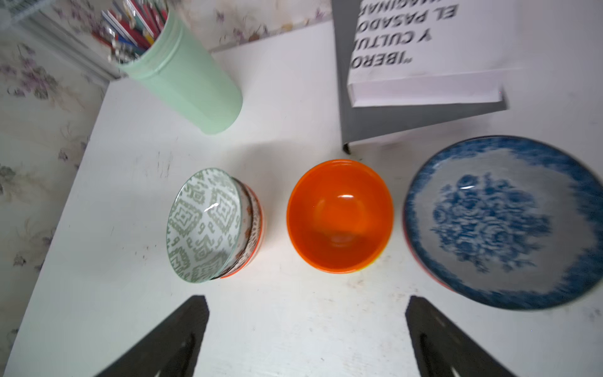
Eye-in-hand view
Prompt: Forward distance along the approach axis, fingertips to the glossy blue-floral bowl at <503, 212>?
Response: 98 mm

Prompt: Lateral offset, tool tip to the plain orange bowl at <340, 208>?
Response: right by 46 mm

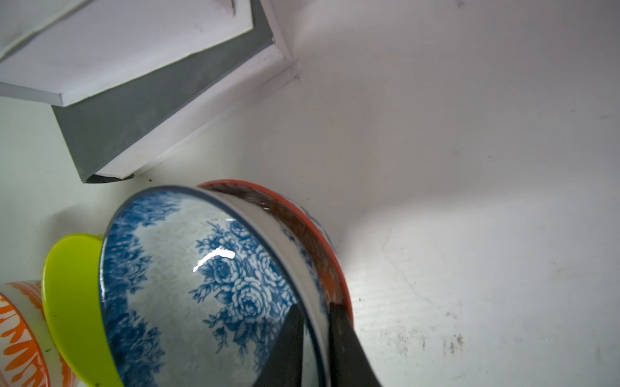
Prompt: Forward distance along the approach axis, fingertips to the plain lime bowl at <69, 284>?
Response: 52 mm

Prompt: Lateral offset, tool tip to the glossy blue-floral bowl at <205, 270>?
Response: left by 60 mm

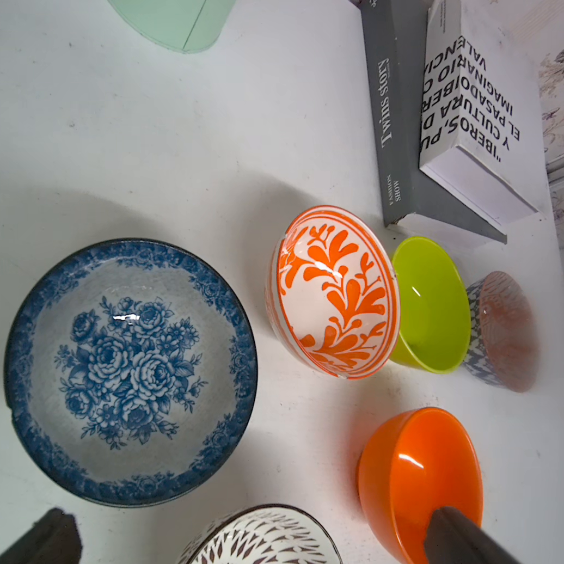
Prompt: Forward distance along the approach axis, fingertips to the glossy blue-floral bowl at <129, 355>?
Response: 122 mm

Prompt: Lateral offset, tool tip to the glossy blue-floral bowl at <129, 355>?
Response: left by 75 mm

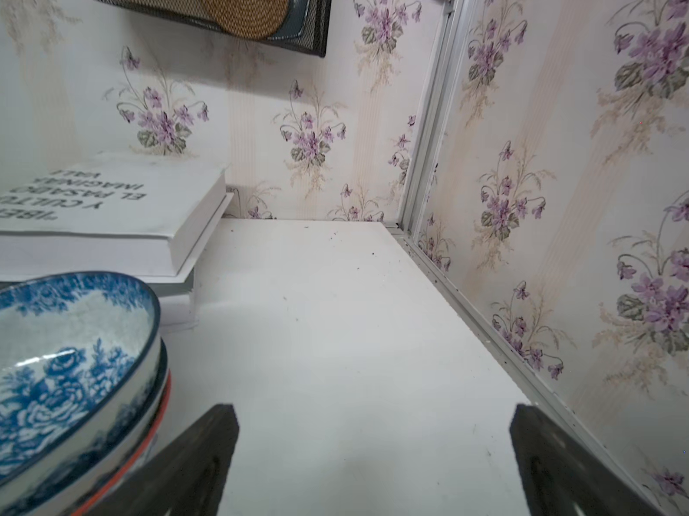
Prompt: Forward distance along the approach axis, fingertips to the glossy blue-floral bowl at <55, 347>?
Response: 64 mm

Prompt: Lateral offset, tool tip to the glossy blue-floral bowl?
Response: left by 182 mm

